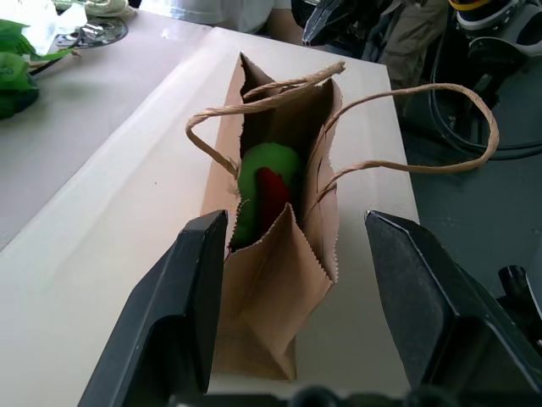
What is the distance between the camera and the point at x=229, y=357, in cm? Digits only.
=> 21.5
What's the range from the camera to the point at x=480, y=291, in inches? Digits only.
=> 2.4
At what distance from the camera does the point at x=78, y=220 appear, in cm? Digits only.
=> 29.4
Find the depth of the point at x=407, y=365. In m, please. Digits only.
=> 0.073
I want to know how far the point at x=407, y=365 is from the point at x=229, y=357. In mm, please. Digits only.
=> 165
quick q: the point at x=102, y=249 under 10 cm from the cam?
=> No
